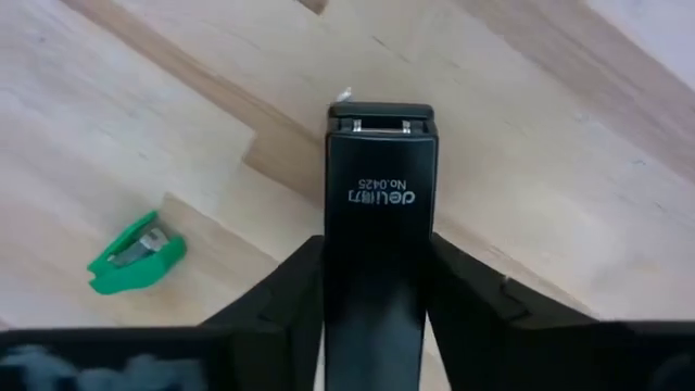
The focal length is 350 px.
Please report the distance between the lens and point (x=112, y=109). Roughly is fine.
~13 cm

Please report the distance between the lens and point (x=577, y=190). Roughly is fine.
~12 cm

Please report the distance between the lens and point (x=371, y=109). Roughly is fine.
~9 cm

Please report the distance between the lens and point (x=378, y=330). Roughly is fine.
~9 cm

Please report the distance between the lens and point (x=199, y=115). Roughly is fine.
~13 cm

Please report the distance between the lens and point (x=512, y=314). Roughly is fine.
~6 cm

